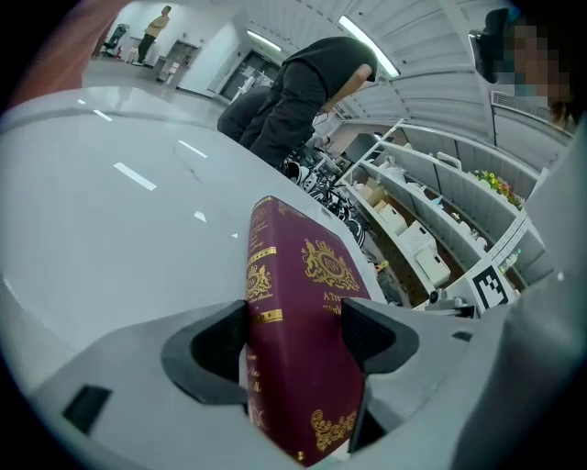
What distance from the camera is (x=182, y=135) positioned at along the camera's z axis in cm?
19.8

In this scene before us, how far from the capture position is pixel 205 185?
0.172 meters

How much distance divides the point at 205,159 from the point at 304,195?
0.327 metres

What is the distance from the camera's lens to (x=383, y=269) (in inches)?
59.90

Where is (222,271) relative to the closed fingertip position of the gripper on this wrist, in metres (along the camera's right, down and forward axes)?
(-0.075, -0.017, 0.010)

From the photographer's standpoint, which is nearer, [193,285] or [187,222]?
[193,285]

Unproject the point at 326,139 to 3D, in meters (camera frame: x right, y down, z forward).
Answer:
(0.820, -2.341, 3.090)

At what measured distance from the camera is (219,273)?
0.117 metres

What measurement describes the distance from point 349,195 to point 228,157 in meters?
1.771

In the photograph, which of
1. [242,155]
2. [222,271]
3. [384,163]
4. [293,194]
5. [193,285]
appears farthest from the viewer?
[384,163]

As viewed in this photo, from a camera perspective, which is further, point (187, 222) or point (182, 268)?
point (187, 222)

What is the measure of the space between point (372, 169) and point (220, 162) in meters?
1.942

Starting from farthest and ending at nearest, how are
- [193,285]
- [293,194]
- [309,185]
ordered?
[309,185]
[293,194]
[193,285]

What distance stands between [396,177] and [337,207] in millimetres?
1091

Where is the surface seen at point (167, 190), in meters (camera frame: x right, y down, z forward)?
(-0.144, -0.048, 0.122)

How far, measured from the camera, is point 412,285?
1.214 m

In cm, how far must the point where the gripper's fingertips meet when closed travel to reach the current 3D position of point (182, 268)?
10.3

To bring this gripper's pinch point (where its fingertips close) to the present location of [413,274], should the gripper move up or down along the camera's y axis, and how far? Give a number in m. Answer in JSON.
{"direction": "down", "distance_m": 0.418}

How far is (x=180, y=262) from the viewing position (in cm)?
9.6

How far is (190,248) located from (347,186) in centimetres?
206.1

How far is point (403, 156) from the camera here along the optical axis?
1375 millimetres

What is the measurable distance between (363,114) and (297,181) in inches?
193.21

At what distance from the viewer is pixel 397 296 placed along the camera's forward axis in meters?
1.139

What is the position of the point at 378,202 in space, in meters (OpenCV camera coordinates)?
(0.990, -0.351, 1.459)

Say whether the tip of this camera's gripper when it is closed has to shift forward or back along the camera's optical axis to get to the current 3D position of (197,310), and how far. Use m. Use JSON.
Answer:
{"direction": "back", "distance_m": 0.056}

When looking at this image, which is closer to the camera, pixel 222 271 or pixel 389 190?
pixel 222 271

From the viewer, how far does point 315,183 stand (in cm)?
142.2
